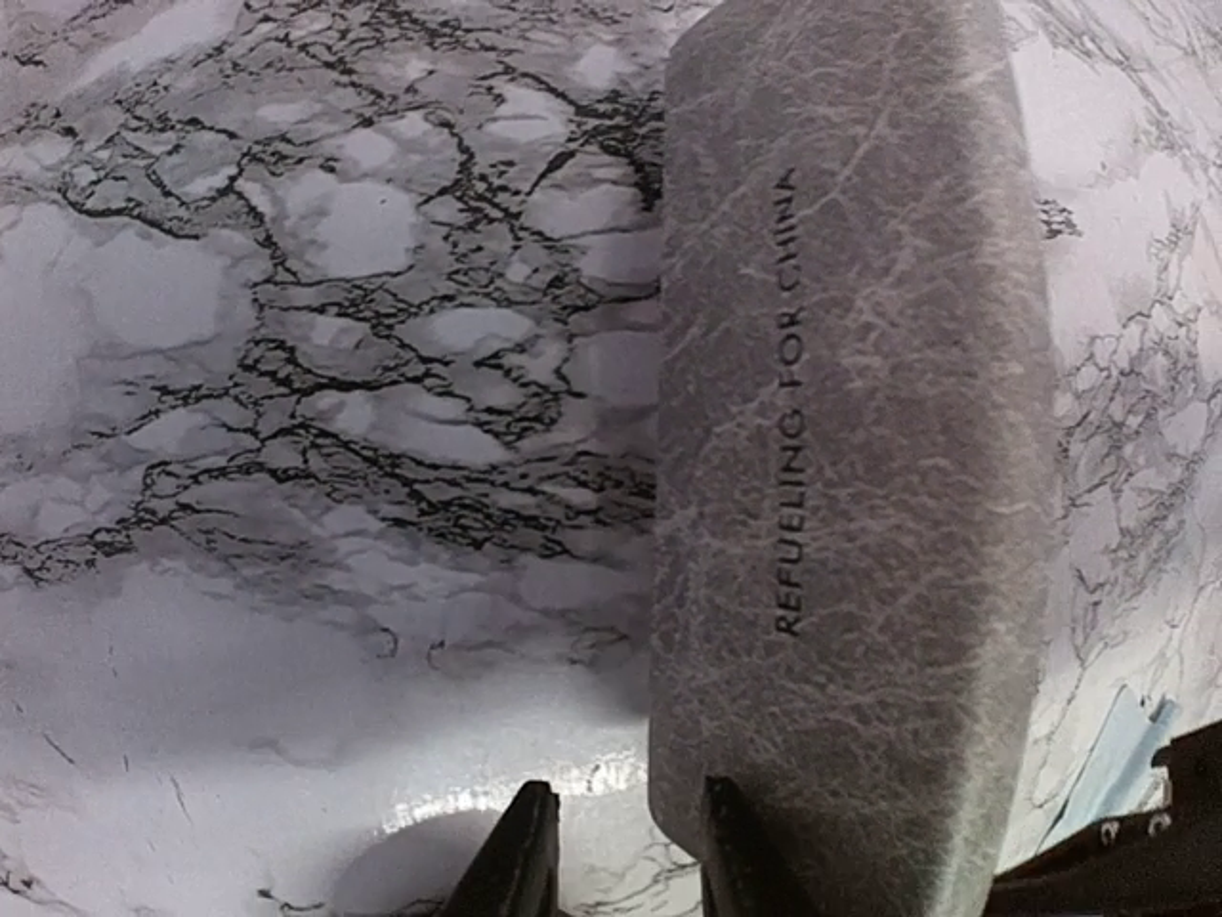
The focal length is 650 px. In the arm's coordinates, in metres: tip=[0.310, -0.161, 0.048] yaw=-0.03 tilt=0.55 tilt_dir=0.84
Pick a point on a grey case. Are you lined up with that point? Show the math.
Grey case: pixel (854, 476)
Spot straight below the gripper: (558, 716)
Gap right in the image ≈ 0.021 m
Gap up in the image ≈ 0.052 m
Image right, in the arm's axes = (cos(yaw), sin(yaw)) = (cos(-0.03), sin(-0.03)) = (1.000, -0.030)
Image up, in the arm's axes = (-sin(yaw), cos(yaw)) = (0.030, 1.000)
Move = gap right × image right + gap up × image up = 0.021 × (1.000, -0.030) + 0.052 × (0.030, 1.000) = (0.023, 0.051) m
Goal = tip + move = (0.310, -0.161) + (0.023, 0.051) = (0.333, -0.110) m
Distance to move = √(0.023² + 0.051²) = 0.056 m
Lined up (within 0.02 m)? 0.056 ≥ 0.02, so no
